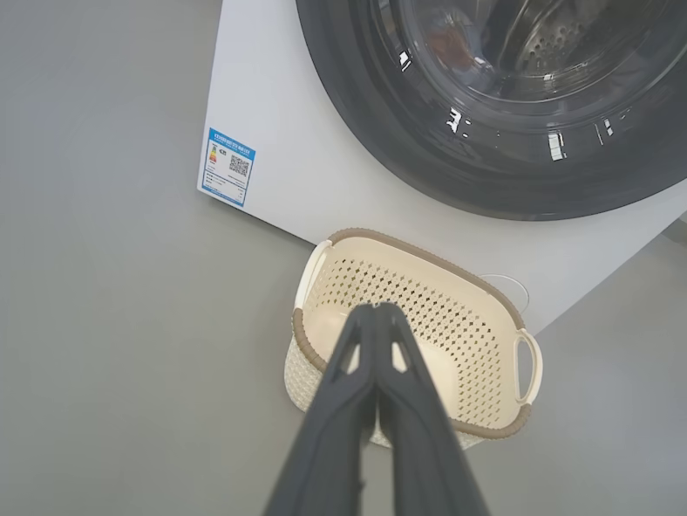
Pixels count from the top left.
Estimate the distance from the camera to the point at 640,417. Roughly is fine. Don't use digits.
sixty-six centimetres

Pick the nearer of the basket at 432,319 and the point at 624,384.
the basket at 432,319

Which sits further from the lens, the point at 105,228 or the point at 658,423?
the point at 658,423

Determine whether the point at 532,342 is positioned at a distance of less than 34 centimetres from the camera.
no

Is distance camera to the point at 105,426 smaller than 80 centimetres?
yes

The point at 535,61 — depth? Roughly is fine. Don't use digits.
forty-one centimetres

